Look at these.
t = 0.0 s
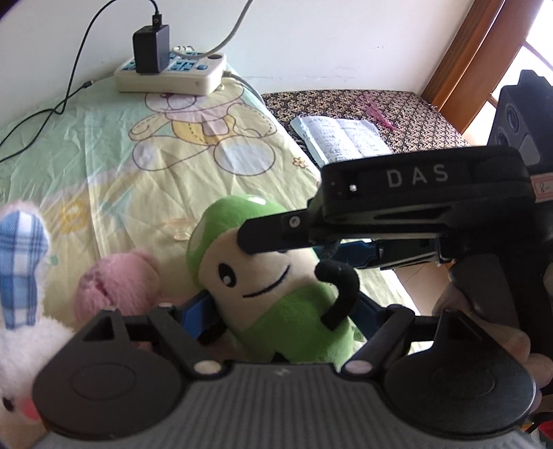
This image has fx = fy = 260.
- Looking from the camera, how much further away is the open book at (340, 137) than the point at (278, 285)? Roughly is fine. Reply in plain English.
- The extra depth of the open book at (340, 137) over the point at (278, 285) is 37 centimeters.
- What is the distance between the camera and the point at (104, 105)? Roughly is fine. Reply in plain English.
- The estimated depth of the point at (104, 105) from the camera is 27 centimeters.
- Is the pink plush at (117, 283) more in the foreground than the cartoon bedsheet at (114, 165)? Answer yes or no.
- yes
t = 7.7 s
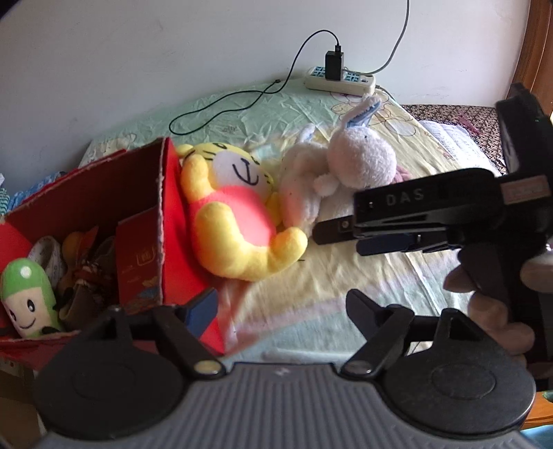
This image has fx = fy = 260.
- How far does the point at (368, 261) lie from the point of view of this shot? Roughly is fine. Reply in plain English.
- Relative to the camera, the point at (368, 261) sits at a depth of 28 centimeters.
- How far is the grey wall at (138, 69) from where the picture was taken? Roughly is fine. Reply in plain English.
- The z-distance from the camera to the grey wall at (138, 69) is 45 centimeters.
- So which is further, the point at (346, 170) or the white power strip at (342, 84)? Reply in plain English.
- Comparing the white power strip at (342, 84) and the point at (346, 170), the more distant object is the white power strip at (342, 84).
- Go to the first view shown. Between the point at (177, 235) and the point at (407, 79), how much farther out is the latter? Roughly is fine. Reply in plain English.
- How much farther the point at (407, 79) is than the point at (177, 235) from the camera: 57 centimeters.
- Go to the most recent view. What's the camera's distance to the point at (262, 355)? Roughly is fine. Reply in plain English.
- The point at (262, 355) is at a depth of 23 centimeters.
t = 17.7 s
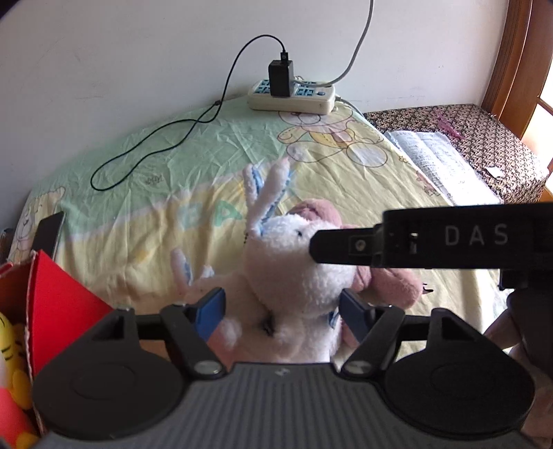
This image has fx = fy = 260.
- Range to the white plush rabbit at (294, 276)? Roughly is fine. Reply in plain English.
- Seen from the camera, the white plush rabbit at (294, 276) lies at a depth of 14 centimeters.
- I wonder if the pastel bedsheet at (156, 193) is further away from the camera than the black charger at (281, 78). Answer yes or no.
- no
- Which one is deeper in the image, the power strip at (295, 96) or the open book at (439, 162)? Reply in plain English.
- Of the open book at (439, 162) and the power strip at (295, 96), the more remote from the camera is the open book.
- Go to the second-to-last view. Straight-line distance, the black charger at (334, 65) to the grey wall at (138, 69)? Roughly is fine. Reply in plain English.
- distance from the black charger at (334, 65) to the grey wall at (138, 69) is roughly 46 centimeters
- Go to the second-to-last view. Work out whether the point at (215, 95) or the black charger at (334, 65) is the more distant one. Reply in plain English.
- Of the point at (215, 95) and the black charger at (334, 65), the camera is farther from the point at (215, 95).
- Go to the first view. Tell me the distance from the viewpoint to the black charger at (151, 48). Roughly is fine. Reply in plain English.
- Seen from the camera, the black charger at (151, 48) lies at a depth of 23 centimeters.
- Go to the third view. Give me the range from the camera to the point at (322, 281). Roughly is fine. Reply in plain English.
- From the lens, the point at (322, 281) is about 14 centimeters away.
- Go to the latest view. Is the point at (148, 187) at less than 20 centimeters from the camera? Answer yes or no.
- no
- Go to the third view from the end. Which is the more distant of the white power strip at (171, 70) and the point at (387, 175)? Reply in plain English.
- Between the white power strip at (171, 70) and the point at (387, 175), the object deeper in the scene is the white power strip at (171, 70).
